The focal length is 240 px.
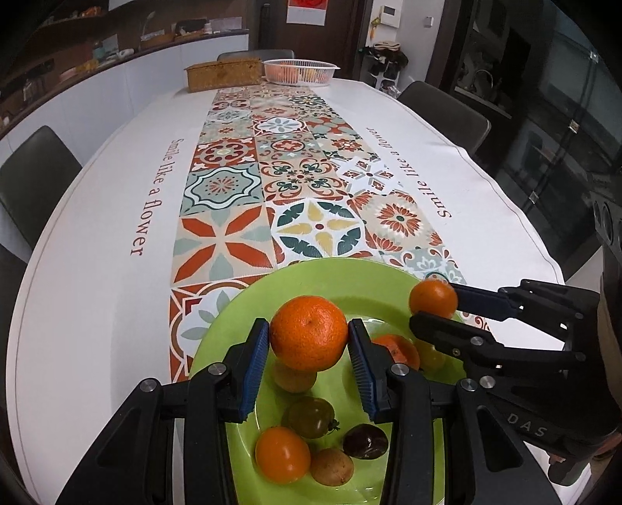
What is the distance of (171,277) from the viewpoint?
191 millimetres

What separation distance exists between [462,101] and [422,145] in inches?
69.42

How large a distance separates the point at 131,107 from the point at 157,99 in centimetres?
97.4

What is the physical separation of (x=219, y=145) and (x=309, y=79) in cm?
53.9

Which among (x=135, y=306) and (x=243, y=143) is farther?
(x=243, y=143)

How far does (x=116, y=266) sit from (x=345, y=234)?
0.802ft

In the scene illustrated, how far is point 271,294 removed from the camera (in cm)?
17.0

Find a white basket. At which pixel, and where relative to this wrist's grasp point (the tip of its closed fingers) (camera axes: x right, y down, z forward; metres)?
[299,72], offset (-0.028, -0.663, 0.467)

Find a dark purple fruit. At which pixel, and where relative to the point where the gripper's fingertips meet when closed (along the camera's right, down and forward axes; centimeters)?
(366,441), offset (3.3, 6.7, -2.4)

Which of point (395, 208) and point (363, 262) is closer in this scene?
point (363, 262)

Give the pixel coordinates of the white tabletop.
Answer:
(97, 233)

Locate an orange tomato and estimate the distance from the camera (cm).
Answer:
(283, 455), 9.9 cm

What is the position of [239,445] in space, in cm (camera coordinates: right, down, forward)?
(-4.3, 11.2, 11.2)

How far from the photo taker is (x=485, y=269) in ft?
0.768

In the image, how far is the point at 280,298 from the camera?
170 mm

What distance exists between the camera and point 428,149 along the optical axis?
0.412 m

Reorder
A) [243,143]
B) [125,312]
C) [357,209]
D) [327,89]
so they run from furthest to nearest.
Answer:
[327,89] → [243,143] → [357,209] → [125,312]

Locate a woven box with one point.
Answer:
[224, 74]

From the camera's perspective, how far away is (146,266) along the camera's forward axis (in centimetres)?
19.5

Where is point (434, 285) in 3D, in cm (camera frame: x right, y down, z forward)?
(7.8, 1.3, 13.3)

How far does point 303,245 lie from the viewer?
0.740 ft

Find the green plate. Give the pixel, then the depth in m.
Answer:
(334, 278), 0.184 m

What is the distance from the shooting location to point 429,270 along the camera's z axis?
22.3cm
